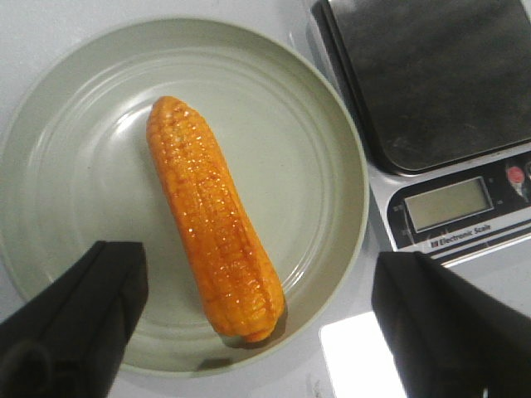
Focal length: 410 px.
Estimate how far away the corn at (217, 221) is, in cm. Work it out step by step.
Physical size ≈ 13.5 cm
Opposite edges: (175, 97), (257, 340)
Size in pixels = √((257 - 175)² + (340 - 97)²) = 256 px
Depth = focal length × physical size / size in pixels = 410 × 13.5 / 256 = 21.6 cm
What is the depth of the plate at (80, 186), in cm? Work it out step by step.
Physical size ≈ 19.4 cm
Opposite edges: (34, 88), (332, 294)
Size in pixels = √((332 - 34)² + (294 - 88)²) = 362 px
Depth = focal length × physical size / size in pixels = 410 × 19.4 / 362 = 22.0 cm
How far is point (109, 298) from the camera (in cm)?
8.5
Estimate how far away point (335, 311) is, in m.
0.247
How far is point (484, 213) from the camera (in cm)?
25.1
